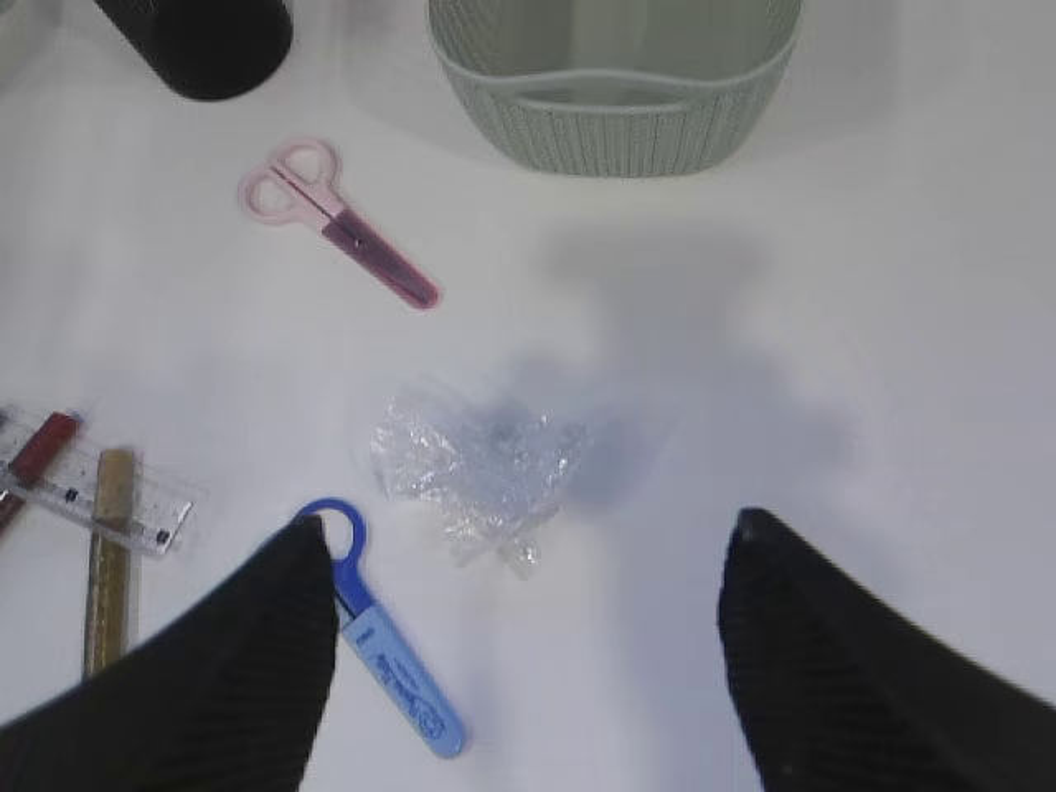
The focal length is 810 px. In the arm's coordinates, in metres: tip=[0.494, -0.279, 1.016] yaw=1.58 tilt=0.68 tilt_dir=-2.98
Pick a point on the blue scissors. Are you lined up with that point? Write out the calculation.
Blue scissors: at (368, 627)
Where the gripper would land if lowered straight down: (579, 553)
Offset right in the image ≈ -0.088 m
Offset up in the image ≈ -0.029 m
Image right, in the arm's axes = (cos(yaw), sin(yaw)) = (cos(1.58), sin(1.58)) = (-0.009, 1.000)
Image up, in the arm's axes = (-sin(yaw), cos(yaw)) = (-1.000, -0.009)
Move = offset right × image right + offset up × image up = -0.088 × (-0.009, 1.000) + (-0.029) × (-1.000, -0.009) = (0.030, -0.088) m
New position = tip + move = (0.494, -0.279) + (0.030, -0.088) = (0.524, -0.367) m
Distance to move = √(0.030² + (-0.088)²) = 0.093 m
Lined up (within 0.02 m)? 0.093 ≥ 0.02, so no
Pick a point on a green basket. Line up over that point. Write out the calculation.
Green basket: at (578, 86)
Where the gripper would land if lowered straight down: (579, 553)
Offset right in the image ≈ 0.006 m
Offset up in the image ≈ 0.169 m
Image right, in the arm's axes = (cos(yaw), sin(yaw)) = (cos(1.58), sin(1.58)) = (-0.009, 1.000)
Image up, in the arm's axes = (-sin(yaw), cos(yaw)) = (-1.000, -0.009)
Move = offset right × image right + offset up × image up = 0.006 × (-0.009, 1.000) + 0.169 × (-1.000, -0.009) = (-0.169, 0.004) m
New position = tip + move = (0.494, -0.279) + (-0.169, 0.004) = (0.325, -0.275) m
Distance to move = √((-0.169)² + 0.004²) = 0.169 m
Lined up before moving (within 0.02 m)? 0.169 ≥ 0.02, so no
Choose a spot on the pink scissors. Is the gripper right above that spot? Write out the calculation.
Pink scissors: at (314, 205)
Where the gripper would land if lowered straight down: (579, 553)
Offset right in the image ≈ -0.131 m
Offset up in the image ≈ 0.173 m
Image right, in the arm's axes = (cos(yaw), sin(yaw)) = (cos(1.58), sin(1.58)) = (-0.009, 1.000)
Image up, in the arm's axes = (-sin(yaw), cos(yaw)) = (-1.000, -0.009)
Move = offset right × image right + offset up × image up = -0.131 × (-0.009, 1.000) + 0.173 × (-1.000, -0.009) = (-0.172, -0.133) m
New position = tip + move = (0.494, -0.279) + (-0.172, -0.133) = (0.322, -0.412) m
Distance to move = √((-0.172)² + (-0.133)²) = 0.217 m
Lined up (within 0.02 m)? 0.217 ≥ 0.02, so no
